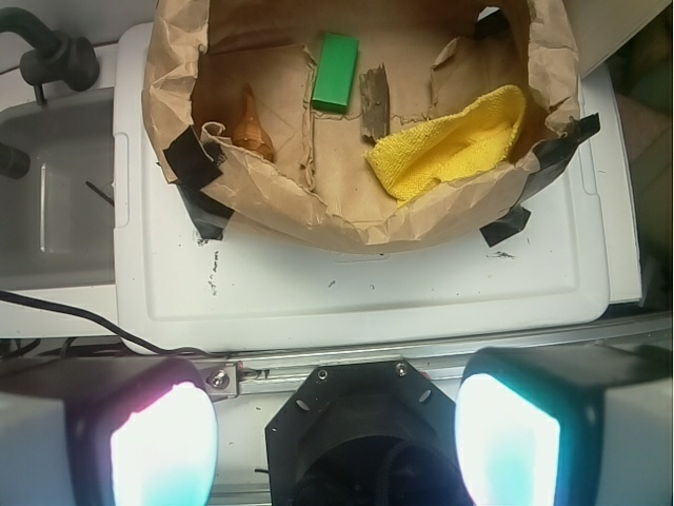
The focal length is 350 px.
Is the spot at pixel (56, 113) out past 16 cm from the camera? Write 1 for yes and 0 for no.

1

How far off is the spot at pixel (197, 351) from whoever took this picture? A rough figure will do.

28 cm

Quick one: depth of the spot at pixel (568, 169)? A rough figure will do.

29 cm

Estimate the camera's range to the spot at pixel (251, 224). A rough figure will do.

20 cm

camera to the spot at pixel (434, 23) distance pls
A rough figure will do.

29 cm

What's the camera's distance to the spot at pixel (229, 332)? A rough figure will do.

28 cm

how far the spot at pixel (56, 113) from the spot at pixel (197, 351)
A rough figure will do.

26 cm

